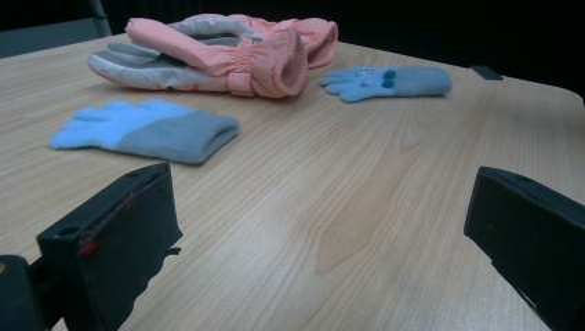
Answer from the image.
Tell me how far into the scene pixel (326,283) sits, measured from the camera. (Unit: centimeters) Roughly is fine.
14 centimeters.
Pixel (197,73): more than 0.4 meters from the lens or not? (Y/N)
N.
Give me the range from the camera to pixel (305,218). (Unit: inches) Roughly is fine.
7 inches.
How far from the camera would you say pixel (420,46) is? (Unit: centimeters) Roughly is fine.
45 centimeters.
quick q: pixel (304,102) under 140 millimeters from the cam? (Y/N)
N.
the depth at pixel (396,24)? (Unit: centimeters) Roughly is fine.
46 centimeters.
